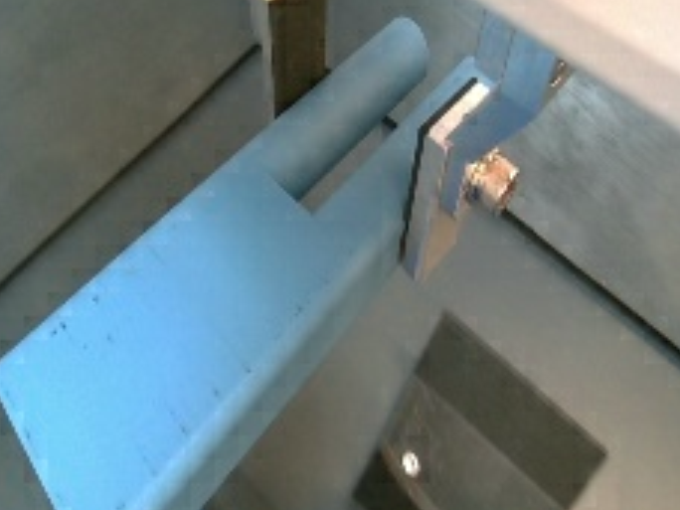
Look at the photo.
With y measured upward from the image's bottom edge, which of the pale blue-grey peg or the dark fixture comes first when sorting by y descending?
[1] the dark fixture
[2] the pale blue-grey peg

2

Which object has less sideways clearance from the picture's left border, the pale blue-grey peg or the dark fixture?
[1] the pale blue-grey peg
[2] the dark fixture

1

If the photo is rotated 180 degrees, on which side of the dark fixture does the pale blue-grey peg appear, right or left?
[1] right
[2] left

1

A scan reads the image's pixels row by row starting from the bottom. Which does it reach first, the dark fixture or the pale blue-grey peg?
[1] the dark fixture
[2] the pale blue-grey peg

1

